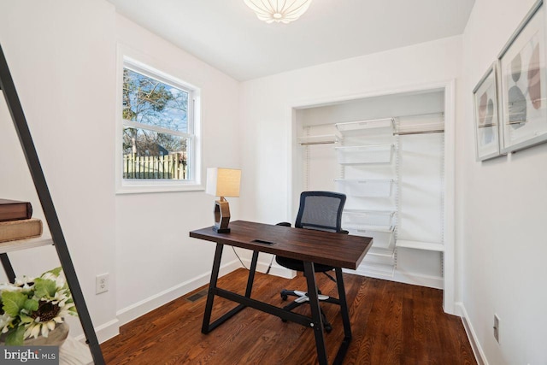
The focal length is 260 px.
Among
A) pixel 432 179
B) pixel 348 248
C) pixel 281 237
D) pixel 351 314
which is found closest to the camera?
pixel 348 248

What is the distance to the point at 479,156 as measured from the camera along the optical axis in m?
1.73

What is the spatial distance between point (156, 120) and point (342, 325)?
2456 millimetres

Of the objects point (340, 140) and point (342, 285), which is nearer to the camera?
point (342, 285)

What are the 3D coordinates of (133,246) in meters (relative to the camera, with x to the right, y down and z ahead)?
(-1.17, 0.54, 2.18)

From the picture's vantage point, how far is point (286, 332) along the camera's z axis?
6.53 ft

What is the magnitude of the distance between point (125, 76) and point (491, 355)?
325cm

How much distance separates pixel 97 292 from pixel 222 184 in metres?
1.17

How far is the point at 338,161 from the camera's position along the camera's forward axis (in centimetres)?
314

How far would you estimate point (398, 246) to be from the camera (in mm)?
2795

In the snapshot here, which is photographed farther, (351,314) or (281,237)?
(351,314)

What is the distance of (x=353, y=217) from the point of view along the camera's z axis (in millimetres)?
3039

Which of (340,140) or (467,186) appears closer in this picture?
(467,186)

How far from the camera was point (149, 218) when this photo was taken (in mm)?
2303

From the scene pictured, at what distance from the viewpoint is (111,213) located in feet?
6.41

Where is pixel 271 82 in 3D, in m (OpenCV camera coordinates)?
(-0.03, -1.25, 3.25)

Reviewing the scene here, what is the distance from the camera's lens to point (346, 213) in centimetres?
305

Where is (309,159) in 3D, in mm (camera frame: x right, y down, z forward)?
(495, -314, 3533)

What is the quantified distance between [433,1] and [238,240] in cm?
221

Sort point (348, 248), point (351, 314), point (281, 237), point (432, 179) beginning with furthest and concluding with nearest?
point (432, 179) → point (351, 314) → point (281, 237) → point (348, 248)

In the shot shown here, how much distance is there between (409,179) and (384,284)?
1.23m

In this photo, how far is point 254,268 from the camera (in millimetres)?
2354

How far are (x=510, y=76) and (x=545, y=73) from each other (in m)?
0.38
